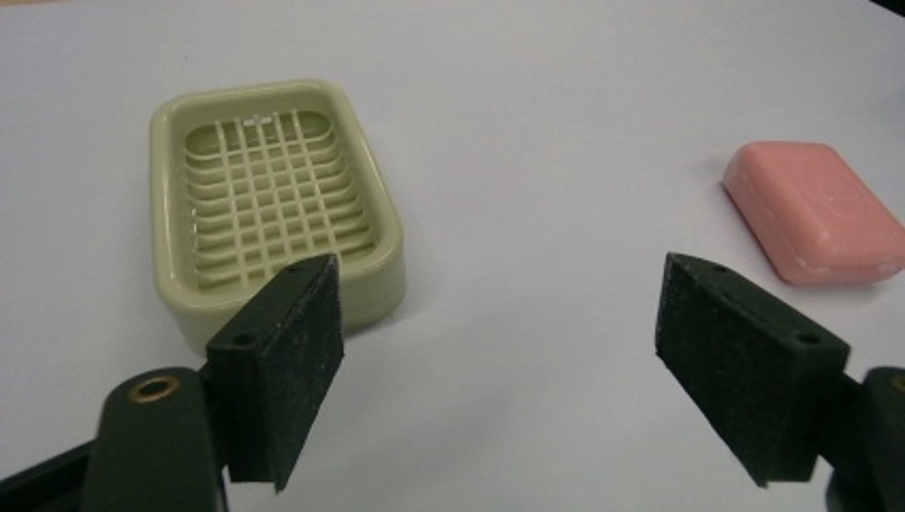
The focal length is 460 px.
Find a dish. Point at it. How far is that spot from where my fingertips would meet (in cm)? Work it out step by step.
Where the fingertips would meet: pixel (494, 282), depth: about 11.2 cm
Dish: pixel (278, 203), depth: about 19.3 cm
Ahead = object depth - fingertip depth = 19.3 - 11.2 = 8.1 cm
Right of the fingertips: about -8.3 cm
Down from the fingertips: about -2.8 cm
Total distance = sqrt(ahead^2 + right^2 + down^2) = sqrt(8.1^2 + (-8.3)^2 + (-2.8)^2) = 11.9 cm
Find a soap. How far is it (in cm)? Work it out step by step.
Location: (818, 214)
Opposite edges: (746, 146), (870, 282)
Span in pixels = sqrt((870 - 746)^2 + (282 - 146)^2) = 184 px
Real span: about 8.2 cm
Distance from the camera = focal length * real span / span in pixels = 460 * 8.2 / 184 = 20.5 cm
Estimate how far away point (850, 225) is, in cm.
20.3
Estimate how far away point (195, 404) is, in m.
0.061
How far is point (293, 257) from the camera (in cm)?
17.8
